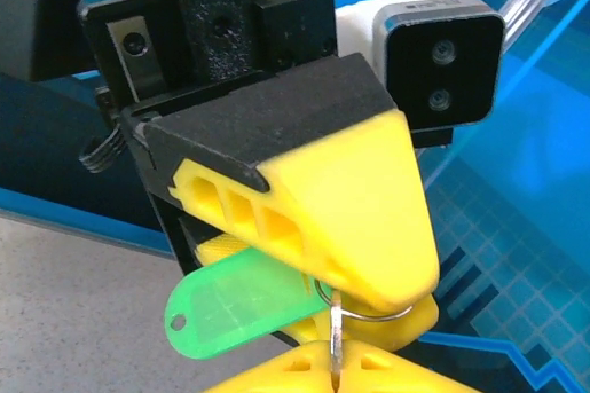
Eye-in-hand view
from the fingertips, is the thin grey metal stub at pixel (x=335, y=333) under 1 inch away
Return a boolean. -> true
